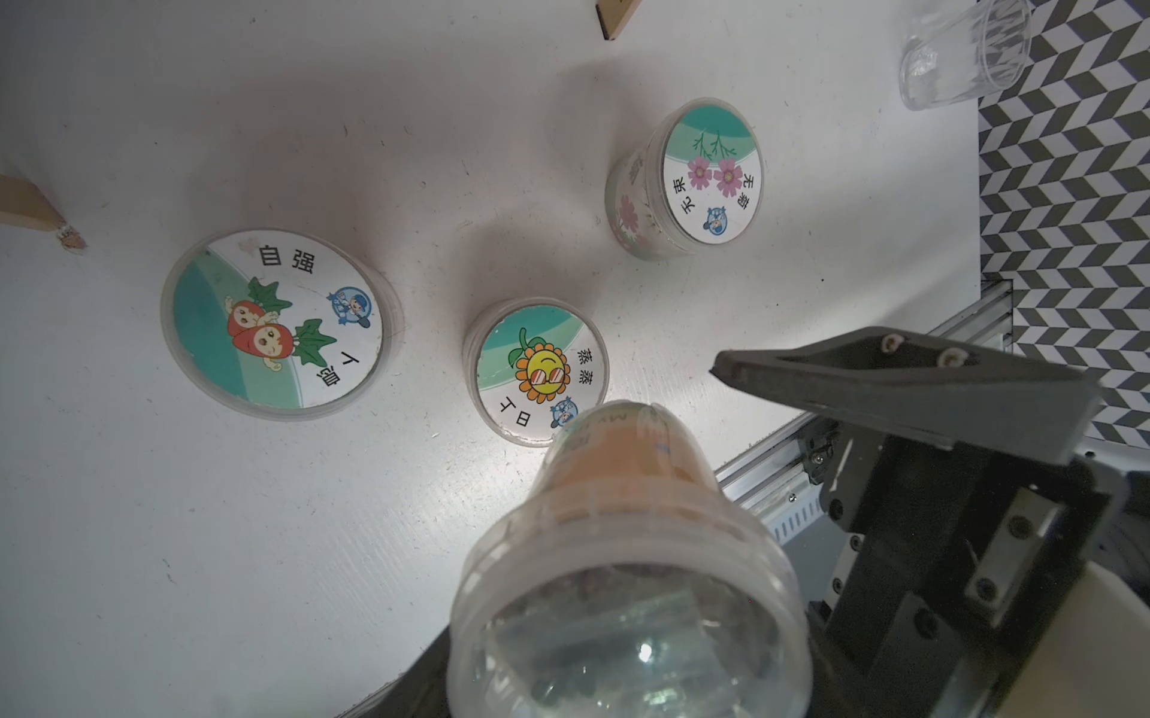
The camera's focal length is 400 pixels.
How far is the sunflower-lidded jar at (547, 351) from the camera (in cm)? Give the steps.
Actual size ≈ 8.2 cm
Edge pixels: (478, 409), (588, 319)
Size in pixels = √((588 − 478)² + (409 − 319)²) = 142 px
Distance from the camera = focal length × actual size ÷ size in pixels = 400 × 8.2 ÷ 142 = 23.1 cm
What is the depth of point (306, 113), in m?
0.237
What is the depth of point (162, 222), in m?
0.221
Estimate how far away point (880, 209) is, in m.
0.444
